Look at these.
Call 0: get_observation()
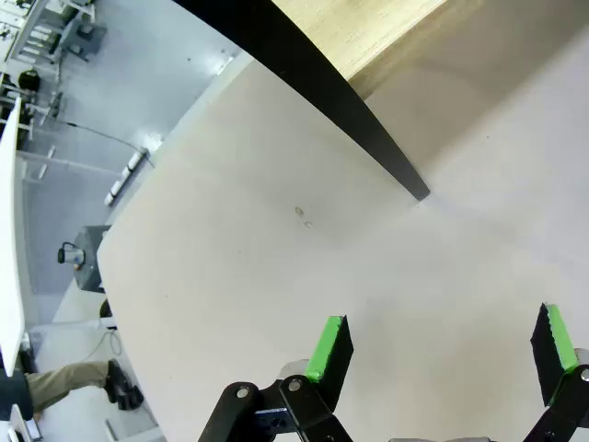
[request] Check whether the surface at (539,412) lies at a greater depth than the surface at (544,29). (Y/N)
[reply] N
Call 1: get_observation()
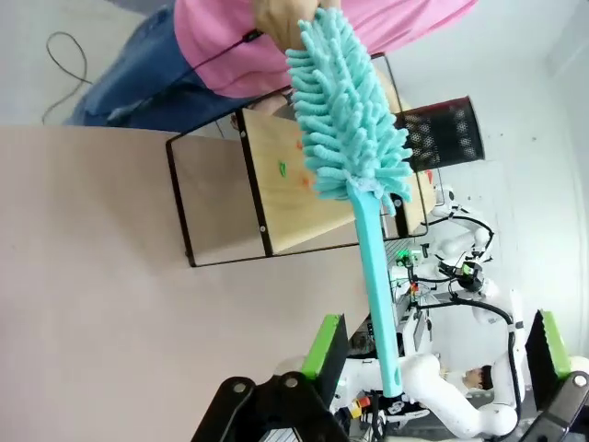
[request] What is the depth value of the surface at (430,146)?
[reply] It's 57.3 cm away.
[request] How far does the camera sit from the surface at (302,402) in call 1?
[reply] Its depth is about 8.8 cm.
